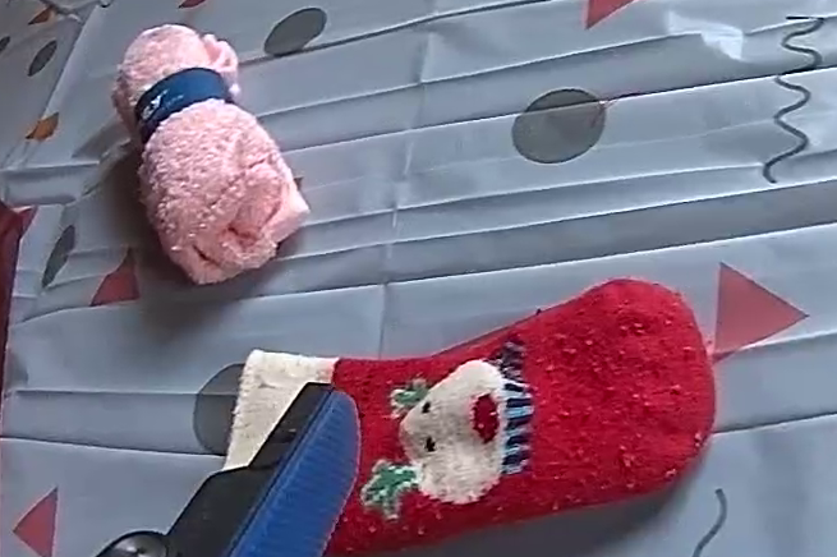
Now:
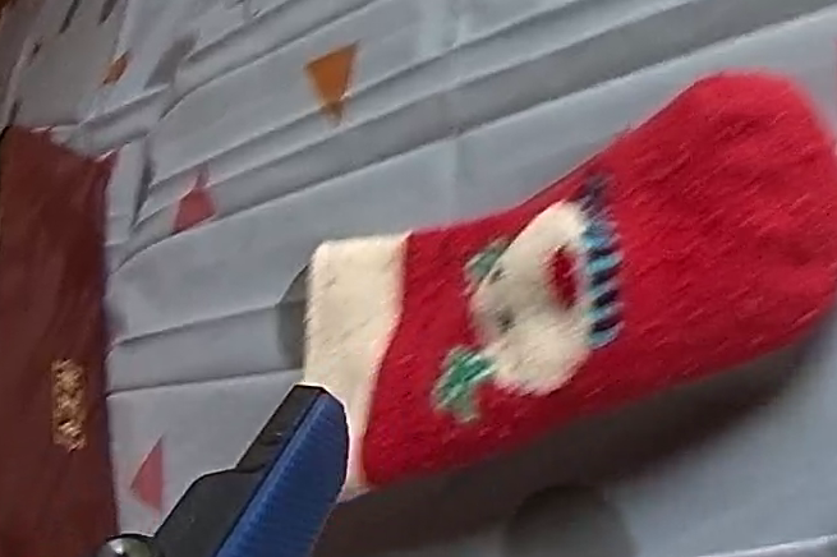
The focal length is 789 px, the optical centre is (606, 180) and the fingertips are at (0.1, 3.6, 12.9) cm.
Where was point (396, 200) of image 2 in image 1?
[324, 326]
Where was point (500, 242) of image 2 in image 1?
[424, 380]
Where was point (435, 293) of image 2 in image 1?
[364, 411]
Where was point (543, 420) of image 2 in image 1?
[454, 526]
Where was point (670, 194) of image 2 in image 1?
[576, 367]
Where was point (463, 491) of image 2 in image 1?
out of view
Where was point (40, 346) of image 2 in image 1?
out of view
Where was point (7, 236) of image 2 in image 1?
out of view
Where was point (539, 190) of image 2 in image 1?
[460, 343]
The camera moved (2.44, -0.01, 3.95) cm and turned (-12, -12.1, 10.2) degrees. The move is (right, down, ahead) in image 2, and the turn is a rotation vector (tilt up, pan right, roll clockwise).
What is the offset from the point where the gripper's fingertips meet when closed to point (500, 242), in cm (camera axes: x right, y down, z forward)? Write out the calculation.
Match in image 1: (424, 380)
Lens distortion: small
Without the rotation = (424, 380) rotated by (12, 12.1, -10.2) degrees = (618, 221)
Parallax in x = 618 − 500 = 118 px
Pixels from centre = 618 − 606 = 12 px
Depth = (focal length × move right − pixels from centre × move ahead) ÷ parallax = (789 × 2.44 − 12 × 3.95) ÷ 118 = (1925.16 − 47.4) ÷ 118 = 1877.76 ÷ 118 = 15.9 cm
Right of the camera = (x − centre x) × depth ÷ focal length = (500 − 606) × 15.9 ÷ 789 = -2.1 cm
Down from the camera = (y − centre y) × depth ÷ focal length = (242 − 180) × 15.9 ÷ 789 = 1.2 cm
From the fingertips = (right, down, depth) − fingertips = (-2.1, 1.2, 15.9) − (0.1, 3.6, 12.9) = (-2.2, -2.4, 3.0) cm
If I closed now, would that point be between the fingertips? no
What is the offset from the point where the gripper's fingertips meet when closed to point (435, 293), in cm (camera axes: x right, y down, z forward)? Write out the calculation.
Match in image 1: (364, 411)
Lens distortion: large, but it has little effect on this depth
Without the rotation = (364, 411) rotated by (12, 12.1, -10.2) degrees = (570, 257)
Parallax in x = 570 − 435 = 135 px
Pixels from centre = 570 − 606 = -36 px
Depth = (focal length × move right − pixels from centre × move ahead) ÷ parallax = (789 × 2.44 − (-36) × 3.95) ÷ 135 = (1925.16 − (-142.2)) ÷ 135 = 2067.36 ÷ 135 = 15.3 cm
Right of the camera = (x − centre x) × depth ÷ focal length = (435 − 606) × 15.3 ÷ 789 = -3.3 cm
Down from the camera = (y − centre y) × depth ÷ focal length = (293 − 180) × 15.3 ÷ 789 = 2.2 cm
From the fingertips = (right, down, depth) − fingertips = (-3.3, 2.2, 15.3) − (0.1, 3.6, 12.9) = (-3.4, -1.4, 2.4) cm
If I closed now, would that point be between the fingertips? no
